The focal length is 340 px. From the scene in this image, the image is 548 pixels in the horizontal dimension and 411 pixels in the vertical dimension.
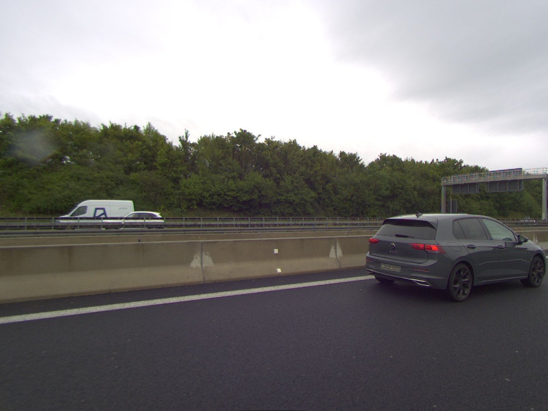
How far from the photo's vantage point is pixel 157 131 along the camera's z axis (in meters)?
56.8

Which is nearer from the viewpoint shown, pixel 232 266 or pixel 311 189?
pixel 232 266

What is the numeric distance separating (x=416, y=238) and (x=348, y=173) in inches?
2138

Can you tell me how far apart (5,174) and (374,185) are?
52992mm

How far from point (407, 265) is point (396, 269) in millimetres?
178

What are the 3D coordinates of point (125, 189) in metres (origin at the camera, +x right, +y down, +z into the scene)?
(-17.72, -1.83, 40.33)

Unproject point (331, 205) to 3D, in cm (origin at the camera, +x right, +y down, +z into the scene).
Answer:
(967, 4, 5655)

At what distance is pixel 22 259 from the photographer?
5.36 m

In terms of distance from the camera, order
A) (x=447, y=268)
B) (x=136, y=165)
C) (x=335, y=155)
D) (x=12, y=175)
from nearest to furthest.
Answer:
(x=447, y=268), (x=12, y=175), (x=136, y=165), (x=335, y=155)

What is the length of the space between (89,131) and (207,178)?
16.9 m

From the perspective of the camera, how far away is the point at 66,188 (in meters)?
36.5

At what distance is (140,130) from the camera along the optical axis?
4801 centimetres

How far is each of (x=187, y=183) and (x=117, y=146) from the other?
37.4ft

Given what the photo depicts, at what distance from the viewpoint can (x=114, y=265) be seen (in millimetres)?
6025

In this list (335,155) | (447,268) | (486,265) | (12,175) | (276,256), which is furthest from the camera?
(335,155)

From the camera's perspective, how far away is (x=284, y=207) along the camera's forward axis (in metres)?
50.5

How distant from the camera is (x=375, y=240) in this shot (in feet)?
17.2

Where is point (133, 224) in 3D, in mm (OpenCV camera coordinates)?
(-9670, 1260, 23169)

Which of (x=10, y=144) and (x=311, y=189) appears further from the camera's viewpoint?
(x=311, y=189)

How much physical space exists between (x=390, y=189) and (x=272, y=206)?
2588 cm

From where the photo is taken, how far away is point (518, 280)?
7.28m

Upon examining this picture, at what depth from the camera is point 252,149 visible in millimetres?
52501

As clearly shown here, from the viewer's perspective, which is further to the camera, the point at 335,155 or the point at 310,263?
the point at 335,155
